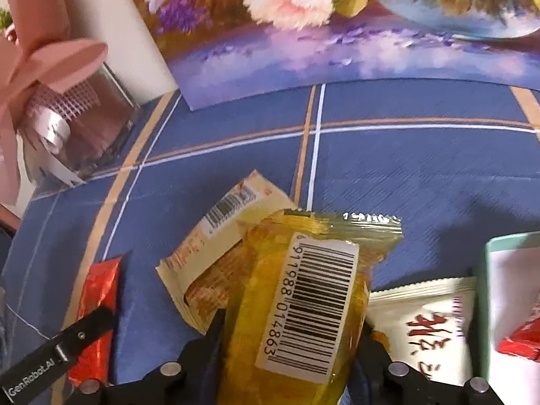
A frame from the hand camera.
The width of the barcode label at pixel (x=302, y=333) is 2.4 cm.
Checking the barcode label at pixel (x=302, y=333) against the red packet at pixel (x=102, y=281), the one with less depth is the barcode label.
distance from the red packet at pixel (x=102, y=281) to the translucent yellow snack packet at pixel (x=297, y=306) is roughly 18.3 cm
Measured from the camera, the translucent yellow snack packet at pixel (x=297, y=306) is 8.8 cm away.
